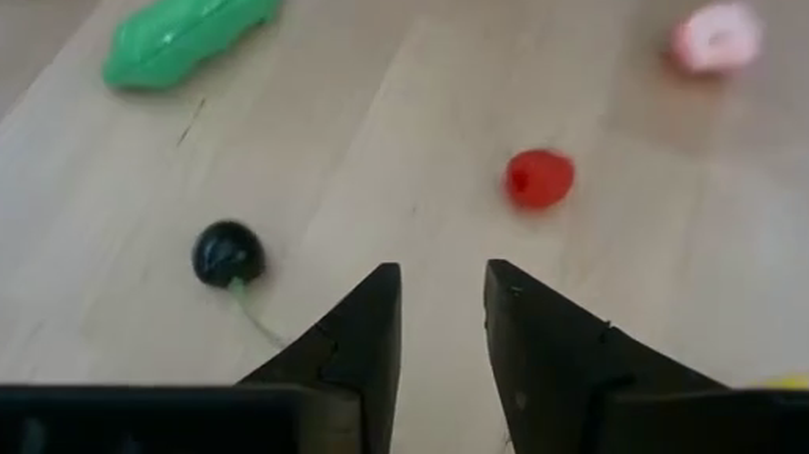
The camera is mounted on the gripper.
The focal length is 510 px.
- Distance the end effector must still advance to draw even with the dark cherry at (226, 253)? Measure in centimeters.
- roughly 5.8cm
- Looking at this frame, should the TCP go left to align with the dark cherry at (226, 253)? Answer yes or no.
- yes
